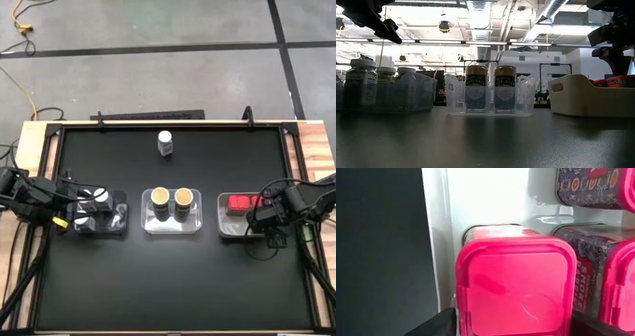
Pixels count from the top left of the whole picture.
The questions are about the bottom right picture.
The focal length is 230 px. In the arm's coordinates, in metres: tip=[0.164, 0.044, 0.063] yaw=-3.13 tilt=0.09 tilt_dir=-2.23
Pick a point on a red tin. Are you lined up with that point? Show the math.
Red tin: pixel (515, 309)
Where the gripper would land: (512, 319)
Gap right in the picture: about -0.002 m
Gap up in the picture: about 0.013 m
Picture right, in the arm's axes = (cos(yaw), sin(yaw)) = (cos(-3.13), sin(-3.13)) = (-1.000, -0.012)
Picture up, in the arm's axes = (-sin(yaw), cos(yaw)) = (0.012, -1.000)
Move = gap right * picture right + gap up * picture up = -0.002 * (-1.000, -0.012) + 0.013 * (0.012, -1.000) = (0.002, -0.013) m
Target = tip + move = (0.164, 0.044) + (0.002, -0.013) = (0.166, 0.031) m
Length of the move = sqrt(0.002^2 + (-0.013)^2) = 0.013 m
Lined up (within 0.02 m)? 0.013 < 0.02, so yes
